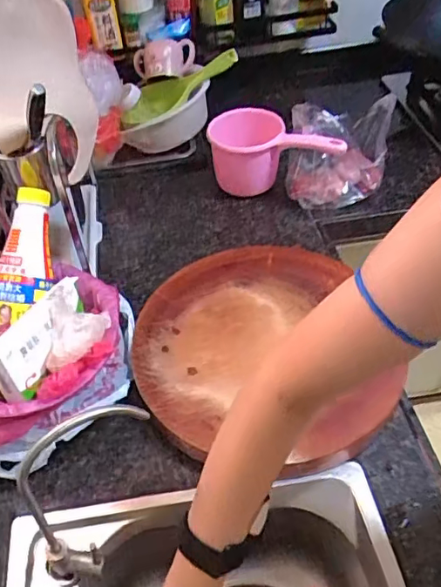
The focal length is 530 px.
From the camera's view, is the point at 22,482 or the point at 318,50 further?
the point at 318,50

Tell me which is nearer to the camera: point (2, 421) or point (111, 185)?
point (2, 421)

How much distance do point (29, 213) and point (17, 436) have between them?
0.28m

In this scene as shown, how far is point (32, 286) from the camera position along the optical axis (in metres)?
0.65

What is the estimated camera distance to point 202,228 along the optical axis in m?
0.96

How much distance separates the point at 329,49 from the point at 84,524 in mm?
1239

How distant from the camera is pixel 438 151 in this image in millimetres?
1077

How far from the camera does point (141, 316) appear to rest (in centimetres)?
76.7

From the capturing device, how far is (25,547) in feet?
1.96

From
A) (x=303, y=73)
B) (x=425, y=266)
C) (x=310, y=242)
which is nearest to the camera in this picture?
(x=425, y=266)

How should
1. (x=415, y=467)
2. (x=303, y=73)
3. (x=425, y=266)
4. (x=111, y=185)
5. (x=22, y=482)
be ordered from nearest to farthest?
(x=425, y=266), (x=22, y=482), (x=415, y=467), (x=111, y=185), (x=303, y=73)

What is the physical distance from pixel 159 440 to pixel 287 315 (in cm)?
24.9

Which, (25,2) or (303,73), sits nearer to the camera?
(25,2)

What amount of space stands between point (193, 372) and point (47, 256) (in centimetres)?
24.2

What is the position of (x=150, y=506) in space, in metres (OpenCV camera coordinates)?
(-0.082, 0.250, 0.616)

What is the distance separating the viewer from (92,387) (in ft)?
2.01

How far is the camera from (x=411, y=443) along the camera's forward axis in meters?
0.66

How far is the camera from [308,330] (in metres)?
0.41

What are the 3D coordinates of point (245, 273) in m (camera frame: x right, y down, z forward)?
(0.038, -0.031, 0.820)

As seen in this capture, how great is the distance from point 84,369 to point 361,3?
1.02m

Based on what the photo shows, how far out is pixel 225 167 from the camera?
36.99 inches

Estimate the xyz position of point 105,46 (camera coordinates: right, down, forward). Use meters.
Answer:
(-0.240, -0.511, 1.108)

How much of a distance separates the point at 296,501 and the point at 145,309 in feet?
1.10
